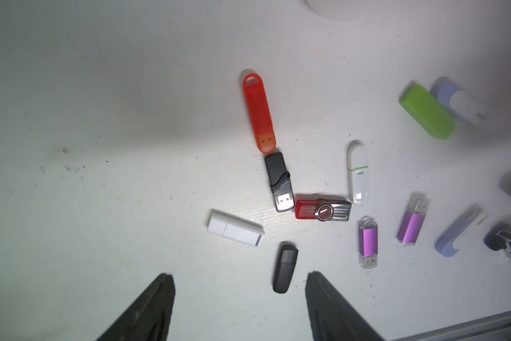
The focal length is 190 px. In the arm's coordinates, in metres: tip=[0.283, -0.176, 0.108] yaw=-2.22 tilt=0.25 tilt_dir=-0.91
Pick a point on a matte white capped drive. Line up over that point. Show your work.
Matte white capped drive: pixel (234, 229)
Going straight down, the gripper lands at: (236, 202)
Gap right in the image ~ -0.003 m
Gap up in the image ~ -0.024 m
Image right, in the arm's axes = (cos(yaw), sin(yaw)) = (cos(-2.22), sin(-2.22)) = (-0.605, -0.797)
Image up, in the arm's axes = (-sin(yaw), cos(yaw)) = (0.797, -0.605)
Move = gap right * image right + gap up * image up = -0.003 * (-0.605, -0.797) + (-0.024) * (0.797, -0.605) = (-0.017, 0.017) m
New position = tip + move = (0.283, -0.176) + (-0.017, 0.017) = (0.266, -0.159) m
Length of the move = sqrt((-0.017)**2 + 0.017**2) = 0.024 m
Lined up before the move (within 0.02 m)? 0.024 >= 0.02, so no
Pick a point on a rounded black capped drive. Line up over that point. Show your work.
Rounded black capped drive: pixel (285, 267)
Going straight down, the gripper lands at: (236, 202)
Gap right in the image ~ 0.050 m
Gap up in the image ~ -0.068 m
Image right, in the arm's axes = (cos(yaw), sin(yaw)) = (cos(-2.22), sin(-2.22)) = (-0.605, -0.797)
Image up, in the arm's axes = (-sin(yaw), cos(yaw)) = (0.797, -0.605)
Move = gap right * image right + gap up * image up = 0.050 * (-0.605, -0.797) + (-0.068) * (0.797, -0.605) = (-0.084, 0.001) m
New position = tip + move = (0.283, -0.176) + (-0.084, 0.001) = (0.199, -0.175) m
Length of the move = sqrt((-0.084)**2 + 0.001**2) = 0.084 m
Lined up before the move (within 0.02 m)? 0.084 >= 0.02, so no
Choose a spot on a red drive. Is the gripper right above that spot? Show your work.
Red drive: pixel (323, 210)
Going straight down, the gripper lands at: (236, 202)
Gap right in the image ~ 0.083 m
Gap up in the image ~ -0.006 m
Image right, in the arm's axes = (cos(yaw), sin(yaw)) = (cos(-2.22), sin(-2.22)) = (-0.605, -0.797)
Image up, in the arm's axes = (-sin(yaw), cos(yaw)) = (0.797, -0.605)
Move = gap right * image right + gap up * image up = 0.083 * (-0.605, -0.797) + (-0.006) * (0.797, -0.605) = (-0.055, -0.063) m
New position = tip + move = (0.283, -0.176) + (-0.055, -0.063) = (0.228, -0.239) m
Length of the move = sqrt((-0.055)**2 + (-0.063)**2) = 0.084 m
Lined up (within 0.02 m)? 0.084 >= 0.02, so no
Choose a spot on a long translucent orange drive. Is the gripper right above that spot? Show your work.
Long translucent orange drive: pixel (258, 111)
Going straight down, the gripper lands at: (236, 202)
Gap right in the image ~ 0.020 m
Gap up in the image ~ 0.080 m
Image right, in the arm's axes = (cos(yaw), sin(yaw)) = (cos(-2.22), sin(-2.22)) = (-0.605, -0.797)
Image up, in the arm's axes = (-sin(yaw), cos(yaw)) = (0.797, -0.605)
Move = gap right * image right + gap up * image up = 0.020 * (-0.605, -0.797) + 0.080 * (0.797, -0.605) = (0.052, -0.064) m
New position = tip + move = (0.283, -0.176) + (0.052, -0.064) = (0.335, -0.240) m
Length of the move = sqrt(0.052**2 + (-0.064)**2) = 0.082 m
Lined up (within 0.02 m)? 0.082 >= 0.02, so no
